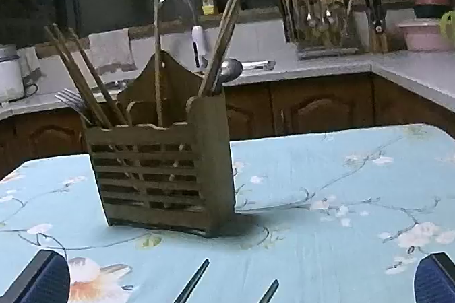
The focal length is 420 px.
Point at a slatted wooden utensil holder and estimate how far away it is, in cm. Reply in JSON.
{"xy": [172, 175], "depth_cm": 40.5}
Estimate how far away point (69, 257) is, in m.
0.381
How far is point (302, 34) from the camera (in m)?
1.719
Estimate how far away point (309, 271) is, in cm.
31.6
